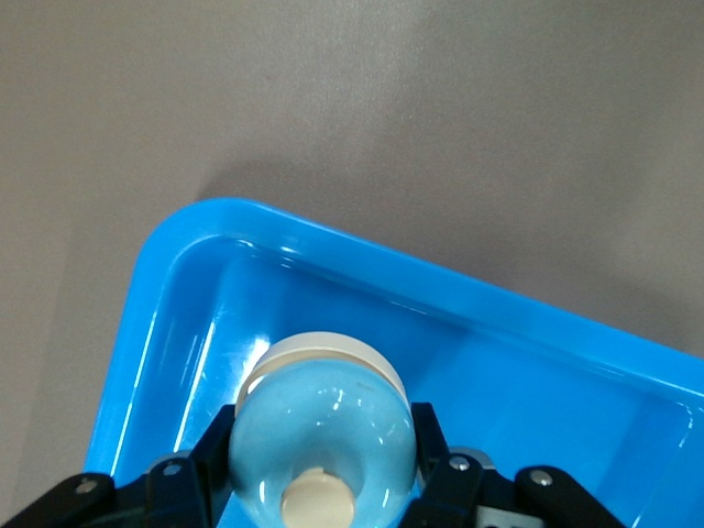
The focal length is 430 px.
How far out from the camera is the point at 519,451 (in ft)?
0.621

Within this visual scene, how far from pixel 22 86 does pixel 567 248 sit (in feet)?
0.743

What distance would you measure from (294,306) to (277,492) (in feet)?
0.255

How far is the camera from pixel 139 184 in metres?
0.172

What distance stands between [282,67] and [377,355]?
0.114 metres

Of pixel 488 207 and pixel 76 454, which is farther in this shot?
pixel 76 454

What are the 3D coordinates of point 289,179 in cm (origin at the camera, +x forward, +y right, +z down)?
(17.1, -2.6, -3.4)

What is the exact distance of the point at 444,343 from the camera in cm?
18.0

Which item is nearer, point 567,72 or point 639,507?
point 567,72

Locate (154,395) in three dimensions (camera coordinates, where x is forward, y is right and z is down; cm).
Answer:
(16.6, -7.8, 5.1)

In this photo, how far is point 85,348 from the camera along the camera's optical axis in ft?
0.613

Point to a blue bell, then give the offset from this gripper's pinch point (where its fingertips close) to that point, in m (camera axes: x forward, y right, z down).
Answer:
(320, 433), offset (-0.052, 0.002, -0.015)

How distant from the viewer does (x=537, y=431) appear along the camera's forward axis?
0.613ft

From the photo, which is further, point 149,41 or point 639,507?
point 639,507

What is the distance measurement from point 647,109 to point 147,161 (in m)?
0.198

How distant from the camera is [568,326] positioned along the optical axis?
0.148 metres

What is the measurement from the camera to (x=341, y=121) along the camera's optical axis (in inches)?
6.54

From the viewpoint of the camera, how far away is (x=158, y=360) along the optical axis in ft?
0.524
